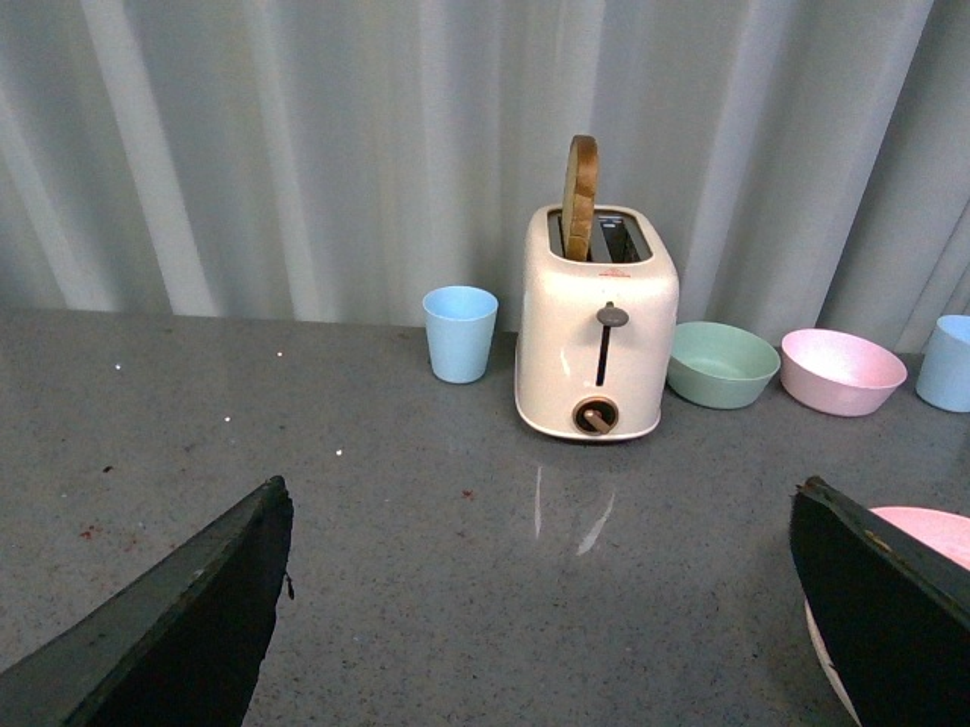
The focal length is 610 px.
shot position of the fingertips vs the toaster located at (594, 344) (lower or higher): lower
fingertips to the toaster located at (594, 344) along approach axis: 36 cm
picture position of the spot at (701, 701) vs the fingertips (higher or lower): lower
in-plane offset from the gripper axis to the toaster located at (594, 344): right 8 cm and down 16 cm
